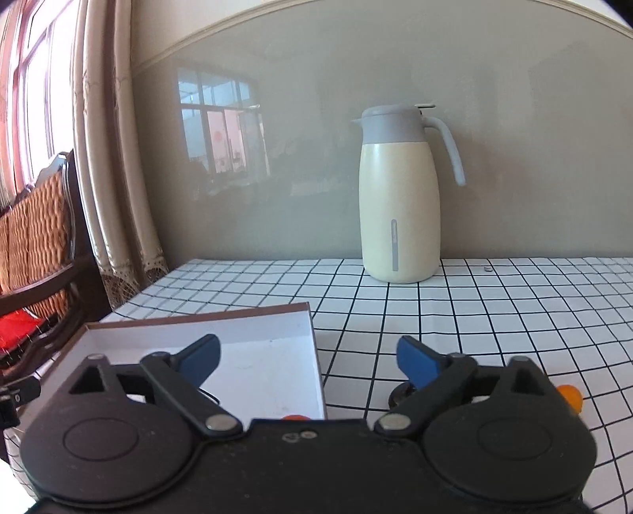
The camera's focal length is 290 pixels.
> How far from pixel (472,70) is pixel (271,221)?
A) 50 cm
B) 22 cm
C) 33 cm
A
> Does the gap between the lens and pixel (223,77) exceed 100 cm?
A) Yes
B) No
B
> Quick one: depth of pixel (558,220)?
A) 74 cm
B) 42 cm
B
